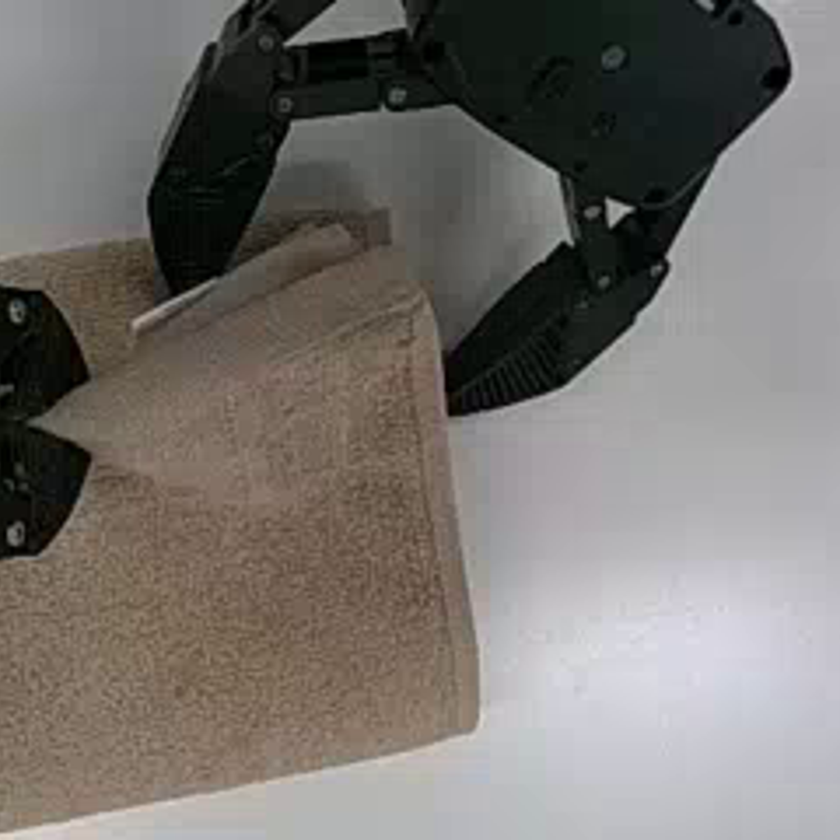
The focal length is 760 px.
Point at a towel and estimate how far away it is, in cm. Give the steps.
Position in the image: (208, 614)
Edges: (114, 241), (201, 791)
Apparent span = √((201 - 114)² + (791 - 241)²) = 557 px
Real span ≈ 18.9 cm
Distance = focal length × real span / apparent span = 760 × 18.9 / 557 = 25.8 cm
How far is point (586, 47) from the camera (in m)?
0.172
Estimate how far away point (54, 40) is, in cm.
24.8
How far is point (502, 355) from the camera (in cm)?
25.3
